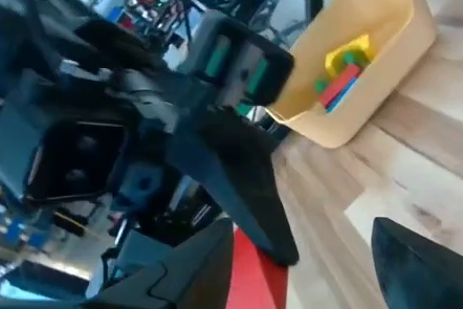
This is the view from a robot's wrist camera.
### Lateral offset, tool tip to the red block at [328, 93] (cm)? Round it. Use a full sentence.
The off-center distance of the red block at [328, 93] from the gripper centerline is 5 centimetres right.

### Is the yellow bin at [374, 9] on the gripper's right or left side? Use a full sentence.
The lateral correction needed for the yellow bin at [374, 9] is to the right.

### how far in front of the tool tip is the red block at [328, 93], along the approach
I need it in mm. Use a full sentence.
Along the gripper's pointing direction, the red block at [328, 93] lies ahead of the fingertips by 328 millimetres.

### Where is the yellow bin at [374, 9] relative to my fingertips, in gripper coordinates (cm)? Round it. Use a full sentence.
In the gripper's own frame, the offset from the fingertips to the yellow bin at [374, 9] is 12 centimetres right, 11 centimetres up and 38 centimetres forward.

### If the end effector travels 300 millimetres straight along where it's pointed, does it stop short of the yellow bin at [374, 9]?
yes

